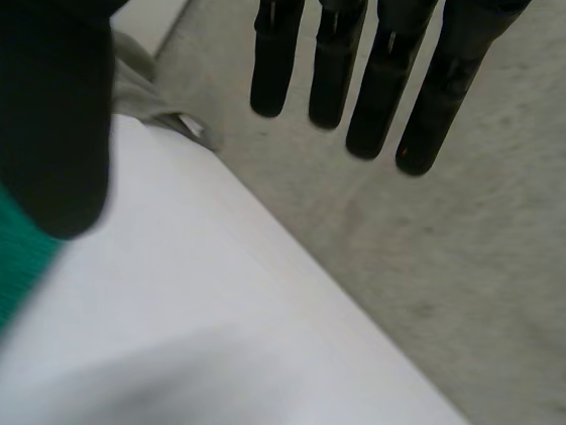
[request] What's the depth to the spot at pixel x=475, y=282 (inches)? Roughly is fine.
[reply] About 23 inches
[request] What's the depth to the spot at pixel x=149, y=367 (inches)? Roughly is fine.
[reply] About 11 inches
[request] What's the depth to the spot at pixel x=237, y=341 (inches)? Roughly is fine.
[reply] About 15 inches
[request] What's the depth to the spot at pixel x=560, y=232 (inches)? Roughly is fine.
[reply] About 21 inches
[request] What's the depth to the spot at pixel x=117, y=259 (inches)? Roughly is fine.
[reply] About 14 inches
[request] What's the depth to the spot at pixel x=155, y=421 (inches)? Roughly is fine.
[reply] About 10 inches
